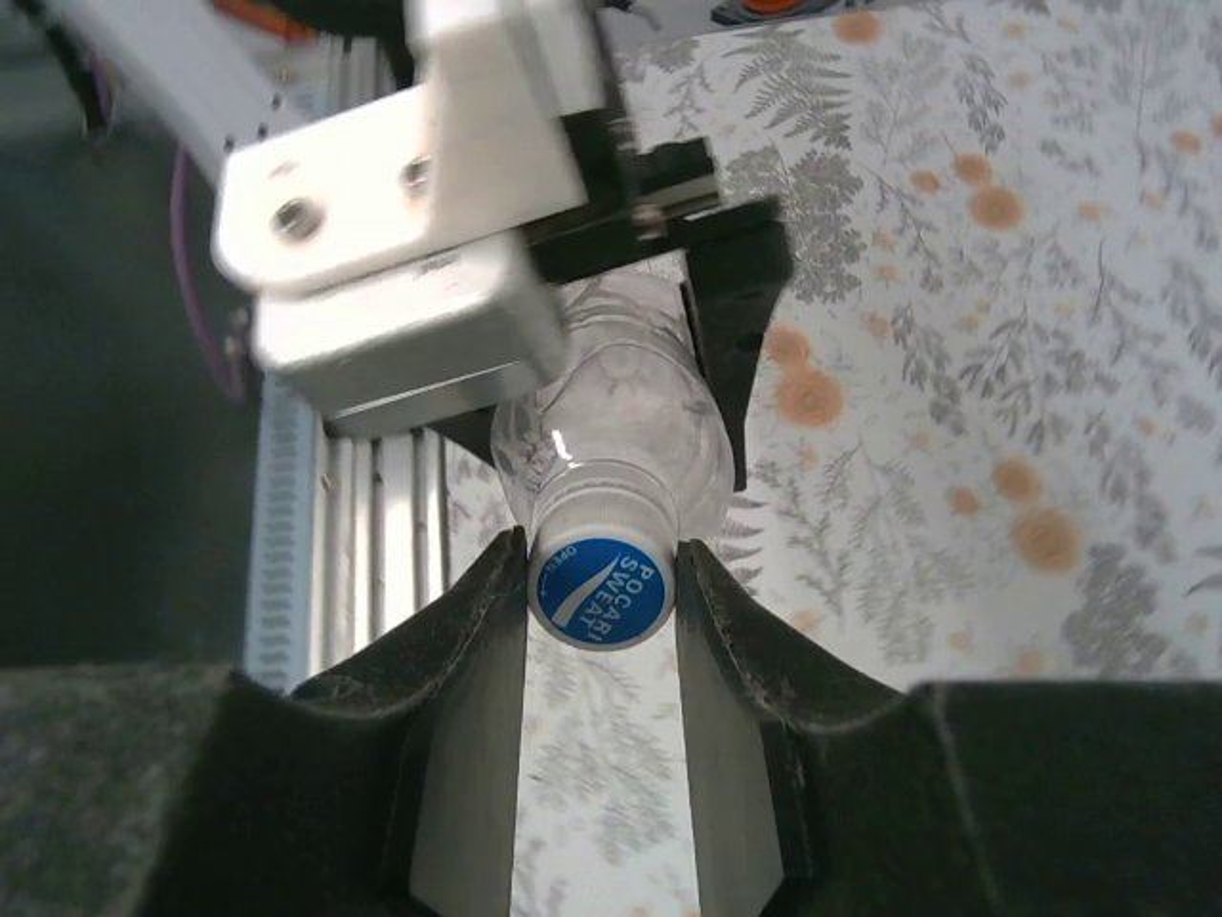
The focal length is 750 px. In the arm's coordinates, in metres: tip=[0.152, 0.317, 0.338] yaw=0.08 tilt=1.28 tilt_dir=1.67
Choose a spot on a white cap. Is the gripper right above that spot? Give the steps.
White cap: at (600, 585)
Going straight down, the gripper lands at: (605, 552)
Gap right in the picture: about 0.001 m
Gap up in the picture: about -0.015 m
Picture right, in the arm's axes = (cos(yaw), sin(yaw)) = (cos(0.08), sin(0.08)) = (0.997, 0.080)
Picture up, in the arm's axes = (-sin(yaw), cos(yaw)) = (-0.080, 0.997)
Move = gap right * picture right + gap up * picture up = 0.001 * (0.997, 0.080) + (-0.015) * (-0.080, 0.997) = (0.002, -0.015) m
Target = tip + move = (0.152, 0.317) + (0.002, -0.015) = (0.154, 0.302) m
Distance to move = sqrt(0.002^2 + (-0.015)^2) = 0.015 m
Lined up (within 0.02 m)? 0.015 < 0.02, so yes
